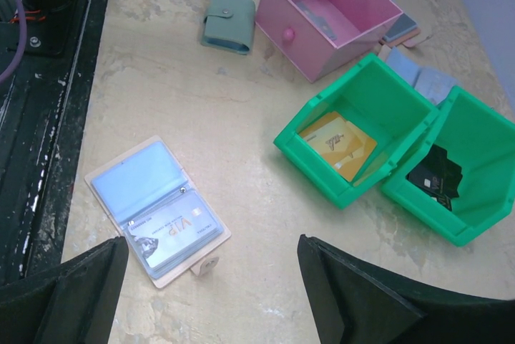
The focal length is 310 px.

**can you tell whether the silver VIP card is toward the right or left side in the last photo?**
Left.

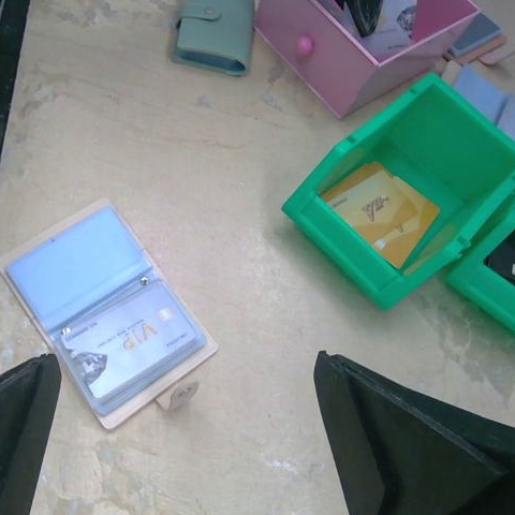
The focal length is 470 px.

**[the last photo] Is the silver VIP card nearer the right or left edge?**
Left.

